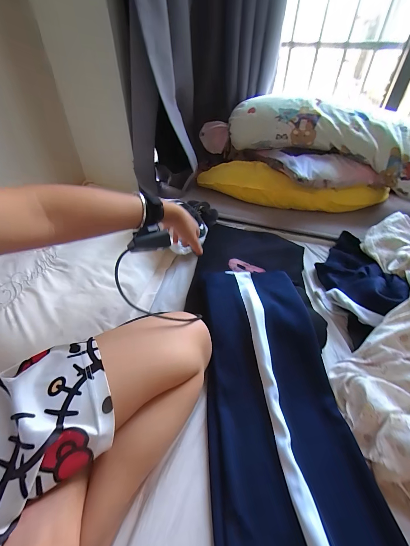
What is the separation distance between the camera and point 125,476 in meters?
0.33

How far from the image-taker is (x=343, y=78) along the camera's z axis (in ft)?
3.22

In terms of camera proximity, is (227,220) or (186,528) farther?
(227,220)

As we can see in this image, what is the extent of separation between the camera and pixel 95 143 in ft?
3.90

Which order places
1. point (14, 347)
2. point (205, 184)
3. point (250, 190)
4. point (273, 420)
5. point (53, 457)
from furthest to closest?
point (205, 184)
point (250, 190)
point (14, 347)
point (273, 420)
point (53, 457)

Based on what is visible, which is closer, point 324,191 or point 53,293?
point 53,293

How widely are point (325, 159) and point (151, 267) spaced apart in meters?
0.63

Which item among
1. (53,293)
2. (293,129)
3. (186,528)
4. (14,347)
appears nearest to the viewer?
(186,528)

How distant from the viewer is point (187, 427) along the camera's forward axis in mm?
410

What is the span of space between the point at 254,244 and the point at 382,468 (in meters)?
0.49

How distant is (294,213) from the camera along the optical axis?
2.922 ft

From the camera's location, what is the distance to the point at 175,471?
0.37 metres

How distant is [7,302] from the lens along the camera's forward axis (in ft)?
1.66

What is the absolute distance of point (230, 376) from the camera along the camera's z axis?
45.2 centimetres

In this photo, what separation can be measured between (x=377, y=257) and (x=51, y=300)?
78.6 cm

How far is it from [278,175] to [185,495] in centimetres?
84.7

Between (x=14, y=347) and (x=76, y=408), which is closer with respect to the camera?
(x=76, y=408)

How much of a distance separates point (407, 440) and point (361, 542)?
34.9 cm

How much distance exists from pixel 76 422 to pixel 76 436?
15 mm

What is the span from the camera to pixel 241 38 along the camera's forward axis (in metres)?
0.85

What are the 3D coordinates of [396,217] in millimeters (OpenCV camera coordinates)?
(519, -150, 673)

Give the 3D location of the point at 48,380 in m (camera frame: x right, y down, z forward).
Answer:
(-0.208, 0.143, 0.330)

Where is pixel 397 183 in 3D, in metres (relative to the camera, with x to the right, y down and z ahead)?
(0.603, -0.280, 0.778)
